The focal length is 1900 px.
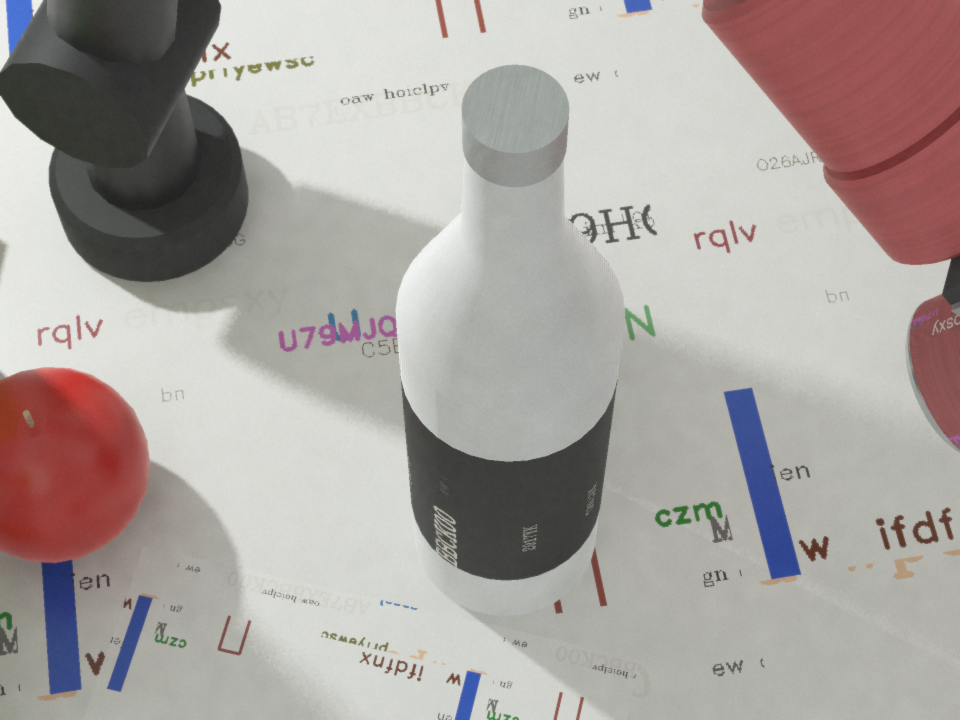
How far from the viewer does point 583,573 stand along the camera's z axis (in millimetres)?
783

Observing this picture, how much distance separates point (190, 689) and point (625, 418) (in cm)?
21.6

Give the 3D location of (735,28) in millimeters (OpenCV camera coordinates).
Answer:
(83, -107, 615)

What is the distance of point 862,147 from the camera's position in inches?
24.65

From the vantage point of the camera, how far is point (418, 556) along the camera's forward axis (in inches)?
30.97

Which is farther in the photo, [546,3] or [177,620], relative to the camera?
[546,3]

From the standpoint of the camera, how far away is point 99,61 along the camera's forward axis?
72.7 cm

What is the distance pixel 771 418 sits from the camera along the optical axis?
81.8 centimetres

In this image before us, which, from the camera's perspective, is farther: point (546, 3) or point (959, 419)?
point (546, 3)

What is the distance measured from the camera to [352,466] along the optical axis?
2.651ft

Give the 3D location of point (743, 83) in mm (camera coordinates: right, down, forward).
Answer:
(125, -131, 901)

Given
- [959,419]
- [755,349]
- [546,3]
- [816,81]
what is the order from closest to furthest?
[816,81], [959,419], [755,349], [546,3]

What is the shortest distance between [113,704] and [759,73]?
1.173ft

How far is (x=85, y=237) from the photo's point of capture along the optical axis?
0.826m

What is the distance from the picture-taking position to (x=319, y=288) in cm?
84.9

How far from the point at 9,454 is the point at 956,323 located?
36.0 cm

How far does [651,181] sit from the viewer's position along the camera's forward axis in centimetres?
87.5

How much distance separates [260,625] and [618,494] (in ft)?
0.521

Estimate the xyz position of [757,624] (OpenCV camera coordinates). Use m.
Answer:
(0.113, 0.108, 0.774)

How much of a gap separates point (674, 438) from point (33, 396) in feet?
0.879

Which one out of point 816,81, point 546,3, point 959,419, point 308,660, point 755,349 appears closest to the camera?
point 816,81

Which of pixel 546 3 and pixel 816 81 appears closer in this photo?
pixel 816 81

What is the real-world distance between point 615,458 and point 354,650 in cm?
13.8
